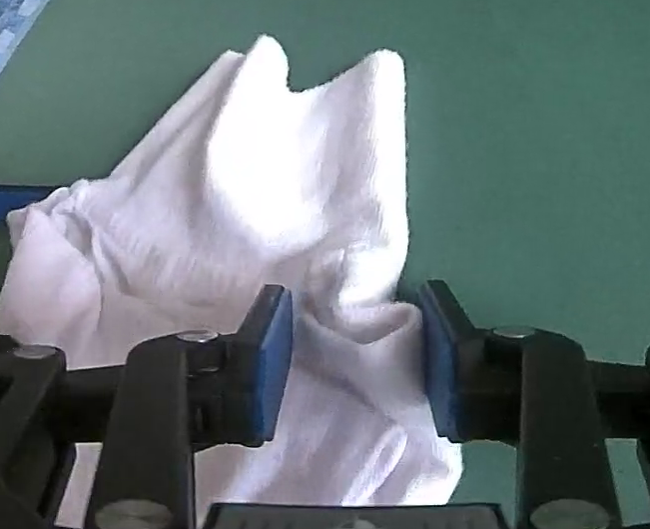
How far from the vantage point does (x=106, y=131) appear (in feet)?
1.115

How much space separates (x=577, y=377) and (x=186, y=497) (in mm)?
49

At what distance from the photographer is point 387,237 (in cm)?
18.1

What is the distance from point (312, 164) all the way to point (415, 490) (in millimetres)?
103

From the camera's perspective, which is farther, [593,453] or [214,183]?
[214,183]

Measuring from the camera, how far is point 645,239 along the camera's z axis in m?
0.145

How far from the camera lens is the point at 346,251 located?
0.592 feet

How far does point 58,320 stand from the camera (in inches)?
8.74

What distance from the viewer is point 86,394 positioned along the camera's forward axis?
0.302ft

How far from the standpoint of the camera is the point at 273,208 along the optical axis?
0.201 m

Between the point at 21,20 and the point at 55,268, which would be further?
the point at 21,20

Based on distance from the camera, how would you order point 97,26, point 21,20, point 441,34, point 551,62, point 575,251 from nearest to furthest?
point 575,251 → point 551,62 → point 441,34 → point 97,26 → point 21,20

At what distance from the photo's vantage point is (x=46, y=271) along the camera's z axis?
0.756 feet

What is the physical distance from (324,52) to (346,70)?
18 mm

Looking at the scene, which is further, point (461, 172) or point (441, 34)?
point (441, 34)

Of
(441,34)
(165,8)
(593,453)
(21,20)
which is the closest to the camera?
(593,453)

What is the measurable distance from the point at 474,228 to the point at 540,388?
9.4 centimetres

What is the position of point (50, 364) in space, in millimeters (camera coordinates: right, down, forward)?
(-35, 14, 91)

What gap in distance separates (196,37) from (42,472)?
0.280m

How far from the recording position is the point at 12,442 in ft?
0.236

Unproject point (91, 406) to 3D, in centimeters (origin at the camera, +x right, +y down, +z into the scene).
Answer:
(-3.0, 1.9, 9.2)

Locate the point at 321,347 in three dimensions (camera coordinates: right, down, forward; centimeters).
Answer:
(-0.1, 1.8, 16.0)

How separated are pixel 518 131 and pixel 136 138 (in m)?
0.190
